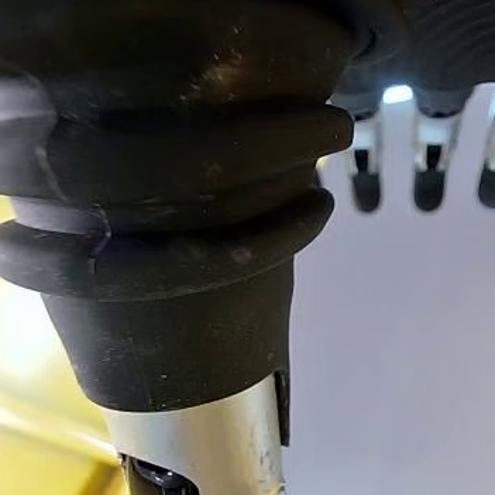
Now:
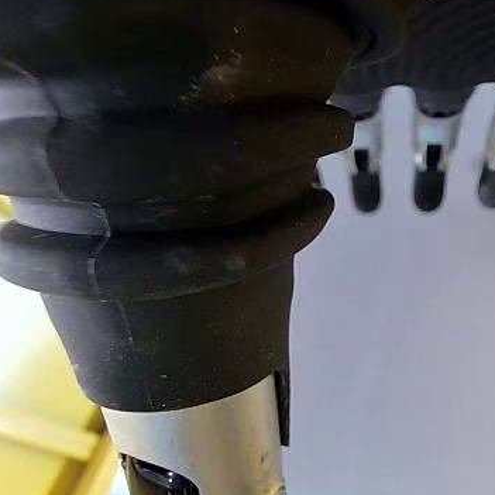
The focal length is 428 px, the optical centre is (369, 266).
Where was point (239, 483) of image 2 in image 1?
on the gripper
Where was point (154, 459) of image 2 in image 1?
on the gripper
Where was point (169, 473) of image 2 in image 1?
on the gripper
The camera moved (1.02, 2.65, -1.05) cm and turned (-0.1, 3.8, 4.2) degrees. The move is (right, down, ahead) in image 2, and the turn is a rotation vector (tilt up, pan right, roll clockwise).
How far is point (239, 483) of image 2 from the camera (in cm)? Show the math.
Match in image 1: it moves with the camera, so can't triangulate
Depth by eye ≈ 7.9 cm
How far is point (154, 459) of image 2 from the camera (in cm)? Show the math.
Match in image 1: it moves with the camera, so can't triangulate
Depth by eye ≈ 7.3 cm
